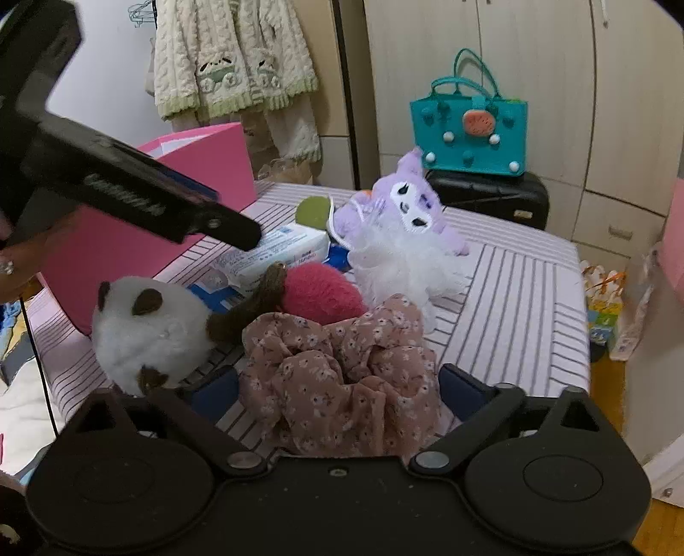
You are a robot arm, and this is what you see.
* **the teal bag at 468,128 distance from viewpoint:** 0.630 m
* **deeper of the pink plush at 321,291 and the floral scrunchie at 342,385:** The pink plush
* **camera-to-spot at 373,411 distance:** 0.123 m
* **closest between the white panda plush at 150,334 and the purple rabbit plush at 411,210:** The white panda plush
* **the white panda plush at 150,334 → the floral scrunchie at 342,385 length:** 0.104 m
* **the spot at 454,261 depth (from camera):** 0.211 m
